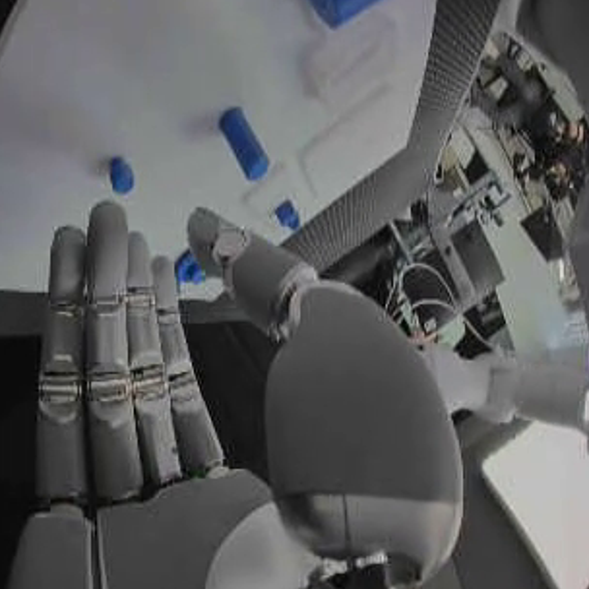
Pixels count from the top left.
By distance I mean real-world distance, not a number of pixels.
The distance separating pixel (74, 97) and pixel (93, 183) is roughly 5.5 cm.
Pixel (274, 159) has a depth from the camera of 23.5 cm.
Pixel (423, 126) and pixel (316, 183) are 20.8 cm apart.
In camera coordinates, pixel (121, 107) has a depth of 10.7 cm.
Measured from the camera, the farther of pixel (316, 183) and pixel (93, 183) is pixel (316, 183).
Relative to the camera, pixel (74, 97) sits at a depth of 8.3 cm.
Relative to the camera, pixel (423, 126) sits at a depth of 36.4 cm.
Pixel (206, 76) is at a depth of 12.9 cm.
